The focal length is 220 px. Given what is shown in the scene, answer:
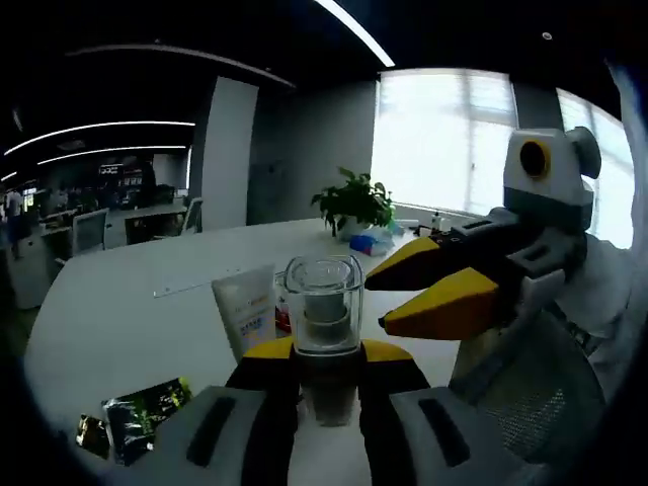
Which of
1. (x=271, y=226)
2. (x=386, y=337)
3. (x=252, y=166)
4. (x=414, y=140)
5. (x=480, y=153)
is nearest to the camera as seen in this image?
(x=386, y=337)

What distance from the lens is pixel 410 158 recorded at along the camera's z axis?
89.12 inches

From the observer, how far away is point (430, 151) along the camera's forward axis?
2098 millimetres

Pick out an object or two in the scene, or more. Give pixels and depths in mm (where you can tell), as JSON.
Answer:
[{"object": "clear-capped bottle", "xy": [324, 305]}, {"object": "white worktop", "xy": [123, 315]}, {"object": "white tube", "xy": [247, 310], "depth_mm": 158}]

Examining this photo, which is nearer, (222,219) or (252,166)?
(222,219)

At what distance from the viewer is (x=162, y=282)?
1.489 feet

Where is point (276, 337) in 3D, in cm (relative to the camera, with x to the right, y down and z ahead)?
(-4.9, 9.1, 18.9)

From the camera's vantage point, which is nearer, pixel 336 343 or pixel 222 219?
pixel 336 343

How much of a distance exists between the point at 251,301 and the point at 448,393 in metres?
0.151

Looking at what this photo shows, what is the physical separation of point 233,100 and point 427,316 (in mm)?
3391

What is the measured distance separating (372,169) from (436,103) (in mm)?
1209

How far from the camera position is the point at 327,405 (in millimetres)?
93

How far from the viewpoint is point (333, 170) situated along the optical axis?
2.812 metres

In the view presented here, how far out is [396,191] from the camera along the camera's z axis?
244.6 centimetres

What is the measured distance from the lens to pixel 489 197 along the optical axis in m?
1.779

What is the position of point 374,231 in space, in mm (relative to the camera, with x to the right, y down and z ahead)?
(194, -48, 890)

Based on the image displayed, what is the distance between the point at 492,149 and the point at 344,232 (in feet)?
6.678

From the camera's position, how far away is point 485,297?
0.213 feet
